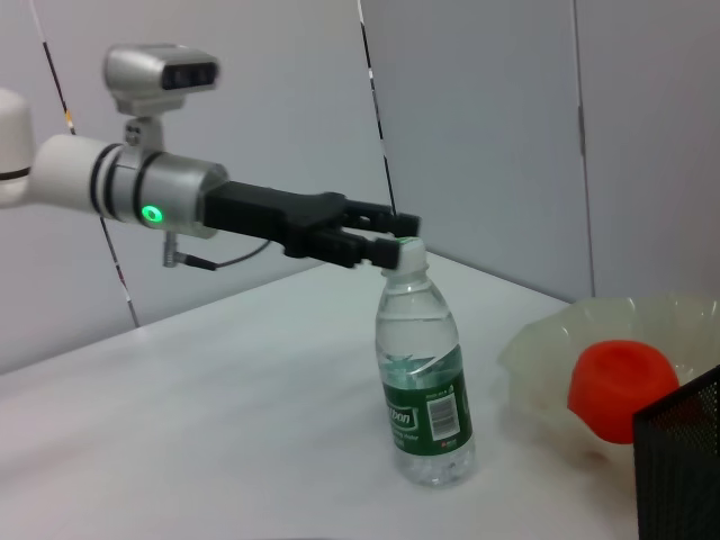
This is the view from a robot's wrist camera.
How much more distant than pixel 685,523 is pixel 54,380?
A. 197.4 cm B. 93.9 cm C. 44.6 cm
C. 44.6 cm
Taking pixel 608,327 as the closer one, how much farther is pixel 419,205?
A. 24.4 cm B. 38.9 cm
B. 38.9 cm
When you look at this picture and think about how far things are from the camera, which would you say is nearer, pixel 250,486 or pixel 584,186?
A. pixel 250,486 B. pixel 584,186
A. pixel 250,486
